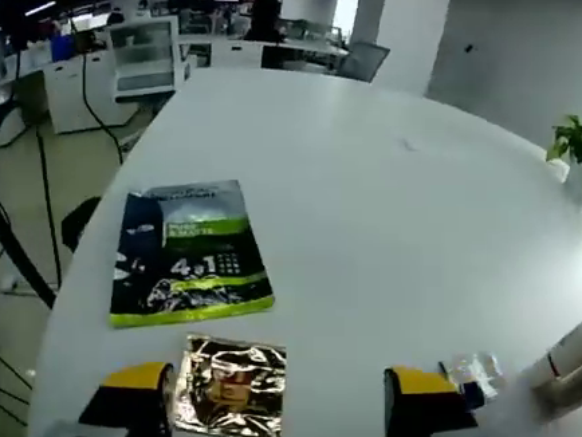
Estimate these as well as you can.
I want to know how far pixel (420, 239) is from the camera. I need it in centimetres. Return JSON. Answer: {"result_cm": 27.2}
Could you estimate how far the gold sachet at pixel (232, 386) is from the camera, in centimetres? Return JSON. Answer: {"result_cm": 14.1}
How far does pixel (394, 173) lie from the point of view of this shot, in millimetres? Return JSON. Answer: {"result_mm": 375}
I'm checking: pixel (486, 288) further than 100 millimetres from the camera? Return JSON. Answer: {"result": true}
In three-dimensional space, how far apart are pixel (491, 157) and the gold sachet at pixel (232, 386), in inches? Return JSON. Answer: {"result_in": 29.7}
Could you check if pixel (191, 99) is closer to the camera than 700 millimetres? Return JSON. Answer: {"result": true}
